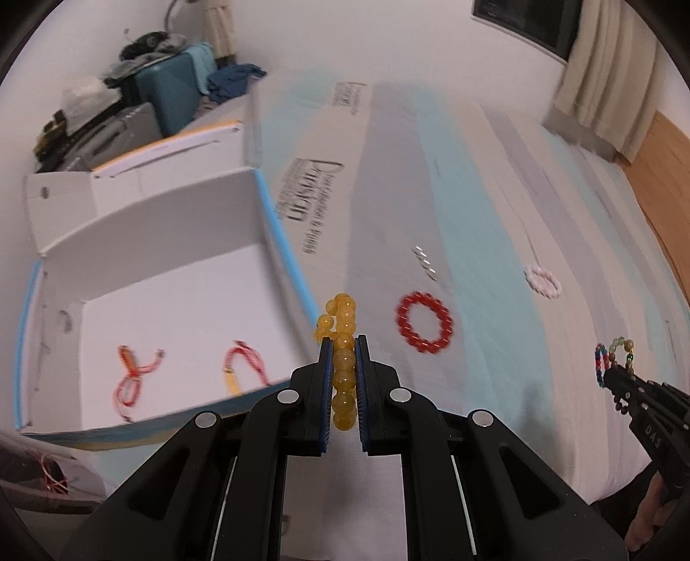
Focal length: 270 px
Depth reading at the point at (305, 230), in inches? Leave out the unit. Answer: 15
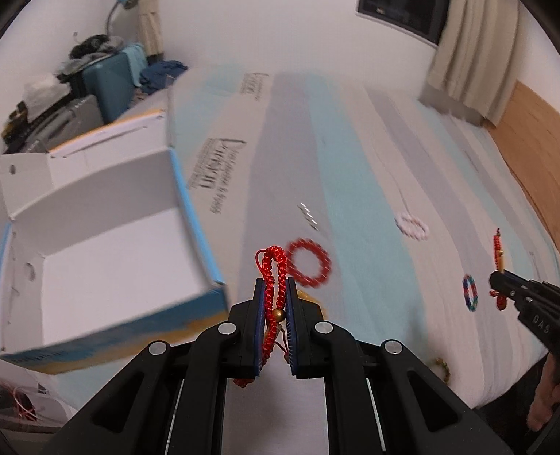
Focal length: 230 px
Depth reading at the point at (283, 152), in inches? Leave out the unit. Answer: 20
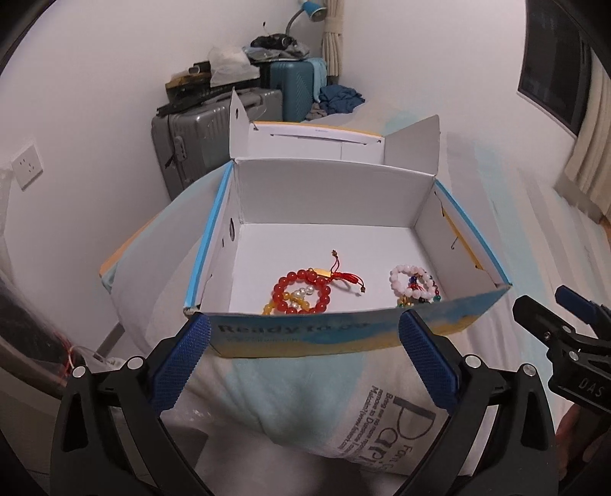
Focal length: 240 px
Depth reading at the point at (214, 341), in inches? Leave out the unit. Answer: 8
